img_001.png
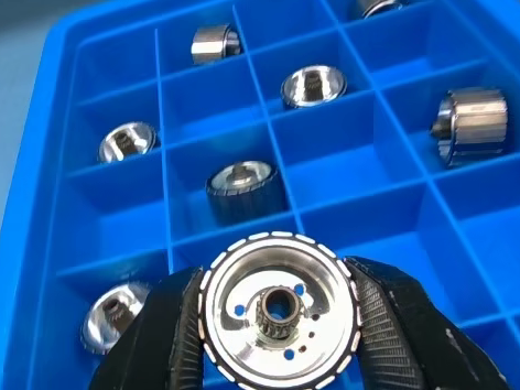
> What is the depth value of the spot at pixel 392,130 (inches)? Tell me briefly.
Depth: 7.6 inches.
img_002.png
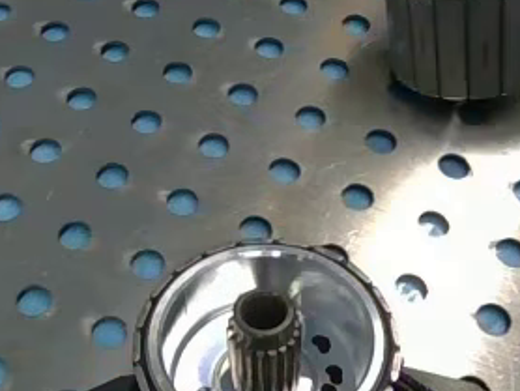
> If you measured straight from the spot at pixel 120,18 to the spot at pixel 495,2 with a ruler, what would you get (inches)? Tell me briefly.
~3.3 inches
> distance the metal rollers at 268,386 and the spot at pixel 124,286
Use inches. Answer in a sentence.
They're about 1.8 inches apart.
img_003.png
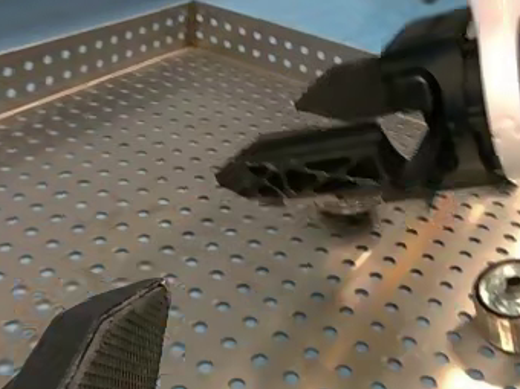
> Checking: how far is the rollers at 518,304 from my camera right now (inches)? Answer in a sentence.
The depth is 9.6 inches.
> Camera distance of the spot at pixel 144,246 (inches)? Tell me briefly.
Close to 11.8 inches.
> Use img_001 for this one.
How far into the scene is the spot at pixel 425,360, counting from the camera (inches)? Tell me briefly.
Maybe 2.6 inches.
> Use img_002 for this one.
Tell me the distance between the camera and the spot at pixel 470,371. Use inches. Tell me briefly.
Around 4.8 inches.
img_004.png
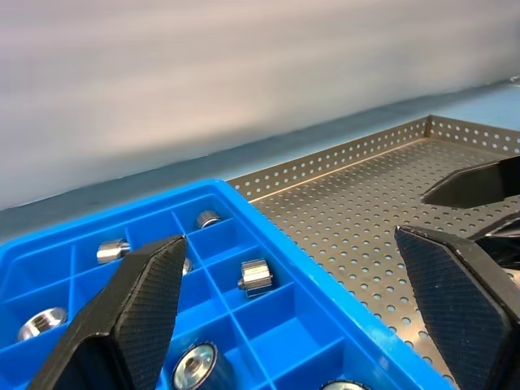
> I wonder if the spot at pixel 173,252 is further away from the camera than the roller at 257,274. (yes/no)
no
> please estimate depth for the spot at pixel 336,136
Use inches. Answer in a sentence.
I'd say 24.6 inches.
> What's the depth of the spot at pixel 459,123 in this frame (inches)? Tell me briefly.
Looks like 21.4 inches.
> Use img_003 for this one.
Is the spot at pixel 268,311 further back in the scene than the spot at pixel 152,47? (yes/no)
no
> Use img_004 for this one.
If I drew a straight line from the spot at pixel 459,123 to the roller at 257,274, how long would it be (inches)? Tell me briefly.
Somewhere around 19.0 inches.
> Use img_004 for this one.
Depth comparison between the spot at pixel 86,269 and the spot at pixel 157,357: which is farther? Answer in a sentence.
It's the spot at pixel 86,269.
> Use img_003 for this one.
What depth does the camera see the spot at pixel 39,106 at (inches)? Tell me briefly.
Close to 16.7 inches.
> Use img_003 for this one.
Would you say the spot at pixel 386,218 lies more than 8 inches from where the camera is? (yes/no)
yes
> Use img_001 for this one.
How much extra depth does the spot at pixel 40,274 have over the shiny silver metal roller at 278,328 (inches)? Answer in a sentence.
I'd say 2.6 inches.
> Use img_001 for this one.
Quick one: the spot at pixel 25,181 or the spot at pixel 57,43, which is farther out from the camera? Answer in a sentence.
The spot at pixel 57,43 sits farther back.
